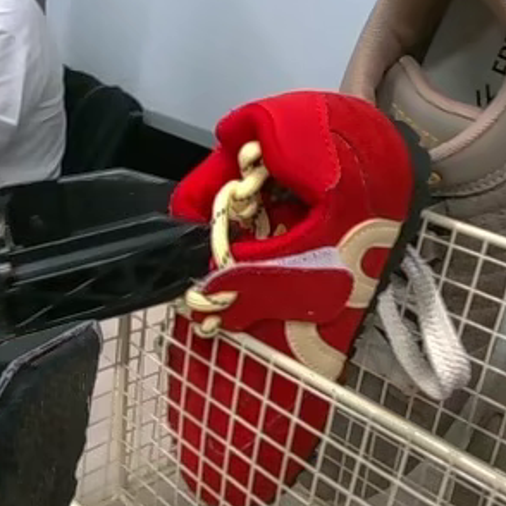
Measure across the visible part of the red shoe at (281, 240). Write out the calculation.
True span ≈ 14.1 cm
Endpoints: (181, 461), (347, 96)
Apparent span = √((347 - 181)² + (461 - 96)²) = 401 px
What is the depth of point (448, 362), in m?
0.207
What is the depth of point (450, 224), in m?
0.235
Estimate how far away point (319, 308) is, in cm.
20.4
